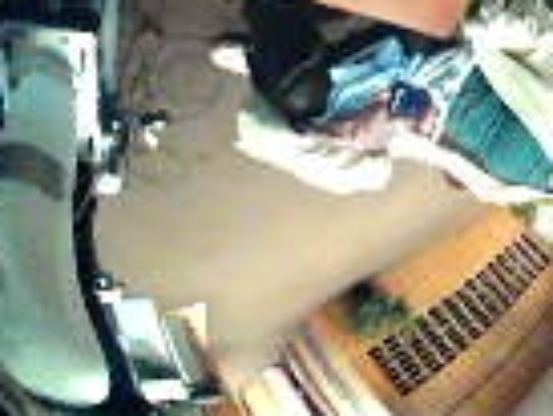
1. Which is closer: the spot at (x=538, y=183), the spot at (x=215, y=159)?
spot at (x=538, y=183)
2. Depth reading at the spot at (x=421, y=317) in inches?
168
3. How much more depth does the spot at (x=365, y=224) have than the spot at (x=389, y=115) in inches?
90
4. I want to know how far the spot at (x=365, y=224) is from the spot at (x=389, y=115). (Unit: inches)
94
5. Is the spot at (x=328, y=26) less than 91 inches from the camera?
yes
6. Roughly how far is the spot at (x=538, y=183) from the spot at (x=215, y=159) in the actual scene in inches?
53
